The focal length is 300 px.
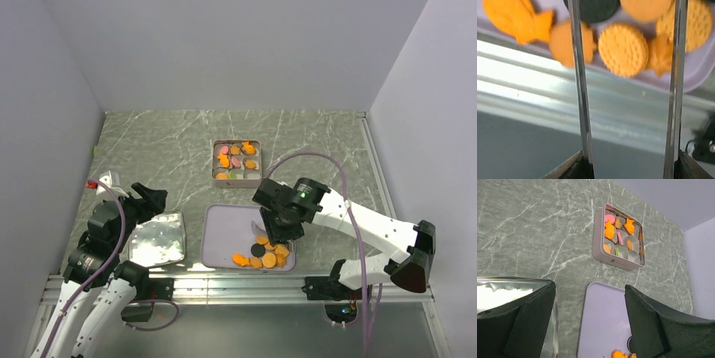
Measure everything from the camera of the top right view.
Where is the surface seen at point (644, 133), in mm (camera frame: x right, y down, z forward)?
(56, 50, 334)

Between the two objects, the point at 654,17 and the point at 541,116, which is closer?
the point at 654,17

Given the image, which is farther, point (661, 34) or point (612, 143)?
point (612, 143)

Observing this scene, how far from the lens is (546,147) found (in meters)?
0.373

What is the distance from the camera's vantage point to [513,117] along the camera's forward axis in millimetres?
354

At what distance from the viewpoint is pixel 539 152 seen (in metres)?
0.381

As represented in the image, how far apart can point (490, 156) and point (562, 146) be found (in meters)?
0.102

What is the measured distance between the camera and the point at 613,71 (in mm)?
275

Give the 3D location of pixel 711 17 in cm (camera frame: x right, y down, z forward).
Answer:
(9.3, -5.9, 23.6)

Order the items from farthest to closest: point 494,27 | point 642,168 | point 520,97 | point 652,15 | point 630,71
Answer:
1. point 642,168
2. point 520,97
3. point 494,27
4. point 630,71
5. point 652,15

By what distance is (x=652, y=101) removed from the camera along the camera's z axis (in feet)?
1.013

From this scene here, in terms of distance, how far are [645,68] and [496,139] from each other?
0.711 ft

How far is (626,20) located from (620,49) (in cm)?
2.4

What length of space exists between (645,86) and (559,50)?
9.3cm

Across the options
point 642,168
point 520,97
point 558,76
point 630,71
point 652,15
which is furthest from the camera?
point 642,168

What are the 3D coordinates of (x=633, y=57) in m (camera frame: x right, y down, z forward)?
(0.032, -0.027, 0.253)

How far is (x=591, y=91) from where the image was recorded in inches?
12.39

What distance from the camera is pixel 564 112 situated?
33.7 centimetres

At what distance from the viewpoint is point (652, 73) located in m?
0.283

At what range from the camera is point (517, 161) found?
39.7 centimetres

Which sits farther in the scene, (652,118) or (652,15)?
(652,118)

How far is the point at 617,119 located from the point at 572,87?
0.061 metres

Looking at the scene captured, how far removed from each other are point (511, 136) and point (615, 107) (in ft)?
0.449
